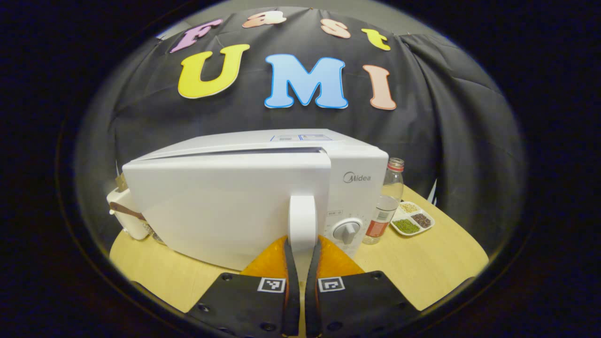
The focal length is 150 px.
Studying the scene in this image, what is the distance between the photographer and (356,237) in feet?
0.687

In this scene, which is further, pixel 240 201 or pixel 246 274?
pixel 240 201

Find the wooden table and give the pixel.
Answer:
[436, 263]

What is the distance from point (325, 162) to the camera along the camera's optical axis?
0.429ft

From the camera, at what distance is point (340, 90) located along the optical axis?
57.7 centimetres

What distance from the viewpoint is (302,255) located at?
12.2 cm

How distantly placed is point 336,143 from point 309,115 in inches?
18.72

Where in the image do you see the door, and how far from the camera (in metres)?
(225,206), 0.146 metres

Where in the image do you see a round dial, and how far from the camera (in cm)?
(346, 231), 18.5 cm

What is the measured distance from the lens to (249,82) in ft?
1.631

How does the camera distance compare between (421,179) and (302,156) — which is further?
(421,179)

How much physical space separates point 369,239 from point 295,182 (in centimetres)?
29.7

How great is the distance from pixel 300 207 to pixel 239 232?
98 millimetres

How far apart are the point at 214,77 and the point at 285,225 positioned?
0.716 m

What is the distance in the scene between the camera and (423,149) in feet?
2.213

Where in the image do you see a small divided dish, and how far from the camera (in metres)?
(413, 220), 0.347 metres

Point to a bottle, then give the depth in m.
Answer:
[386,206], 0.255 m

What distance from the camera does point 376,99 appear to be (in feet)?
1.998

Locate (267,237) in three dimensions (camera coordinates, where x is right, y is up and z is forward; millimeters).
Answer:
(-41, -91, 162)

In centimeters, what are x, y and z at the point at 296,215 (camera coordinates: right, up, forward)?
(-0.4, -4.3, 12.2)

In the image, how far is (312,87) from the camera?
55.6 centimetres

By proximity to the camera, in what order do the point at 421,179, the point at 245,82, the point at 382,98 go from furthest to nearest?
1. the point at 421,179
2. the point at 382,98
3. the point at 245,82

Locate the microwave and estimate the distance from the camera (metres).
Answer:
(244, 197), 0.142 metres
